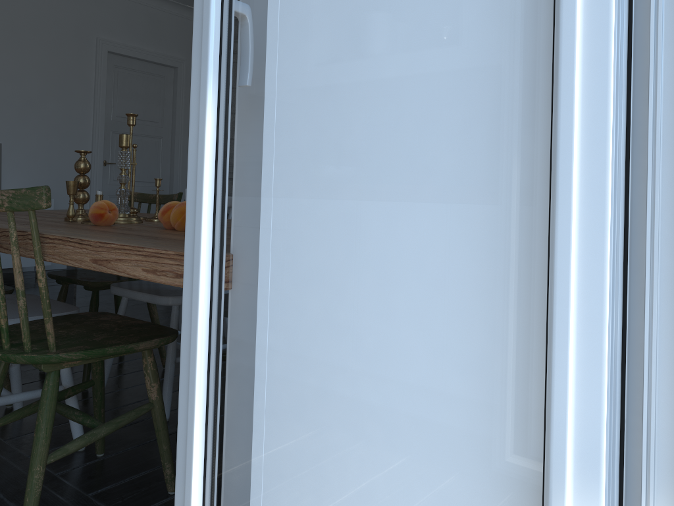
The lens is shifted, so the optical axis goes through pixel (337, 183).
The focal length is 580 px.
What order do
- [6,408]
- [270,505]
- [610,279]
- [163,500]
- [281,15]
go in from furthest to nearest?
[281,15]
[270,505]
[6,408]
[163,500]
[610,279]

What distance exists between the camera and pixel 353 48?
16306 millimetres

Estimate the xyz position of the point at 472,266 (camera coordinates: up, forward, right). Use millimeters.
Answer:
(-2358, 16549, 3862)

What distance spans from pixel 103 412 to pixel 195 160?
4.29 ft

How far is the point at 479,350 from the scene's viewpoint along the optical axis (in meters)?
16.0

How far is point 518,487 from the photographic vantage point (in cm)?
1466

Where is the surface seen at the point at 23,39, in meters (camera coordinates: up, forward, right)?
(1.41, 5.67, -3.07)

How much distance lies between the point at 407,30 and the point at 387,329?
8414 mm

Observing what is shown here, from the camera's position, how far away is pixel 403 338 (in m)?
16.1

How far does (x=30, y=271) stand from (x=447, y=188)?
1276 centimetres

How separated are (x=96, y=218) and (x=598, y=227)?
1.57m

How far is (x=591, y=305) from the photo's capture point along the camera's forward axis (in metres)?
0.48

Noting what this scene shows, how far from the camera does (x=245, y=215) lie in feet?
51.2

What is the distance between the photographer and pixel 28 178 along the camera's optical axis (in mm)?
5721

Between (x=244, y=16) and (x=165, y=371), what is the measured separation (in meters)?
14.1

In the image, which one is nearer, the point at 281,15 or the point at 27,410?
the point at 27,410

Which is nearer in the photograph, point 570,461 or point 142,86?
point 570,461

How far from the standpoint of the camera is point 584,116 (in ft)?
1.61

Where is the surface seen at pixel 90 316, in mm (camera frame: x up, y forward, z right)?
(-397, 1736, -738)

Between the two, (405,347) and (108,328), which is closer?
(108,328)

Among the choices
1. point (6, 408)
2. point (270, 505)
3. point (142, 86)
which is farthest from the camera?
point (270, 505)

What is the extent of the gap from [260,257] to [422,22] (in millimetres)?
7965

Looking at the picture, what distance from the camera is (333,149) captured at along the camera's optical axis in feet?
54.2
